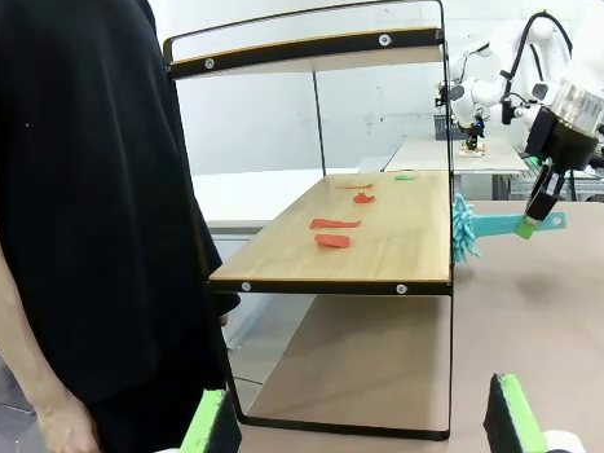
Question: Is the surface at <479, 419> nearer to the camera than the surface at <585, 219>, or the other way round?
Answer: The surface at <479, 419>.

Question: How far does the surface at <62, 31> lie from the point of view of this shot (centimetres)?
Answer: 45.5 cm.

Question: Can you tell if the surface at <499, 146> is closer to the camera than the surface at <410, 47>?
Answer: Nope.

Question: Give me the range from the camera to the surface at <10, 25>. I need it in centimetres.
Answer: 40.0 cm.

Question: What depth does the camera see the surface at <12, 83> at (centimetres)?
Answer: 41.3 cm.

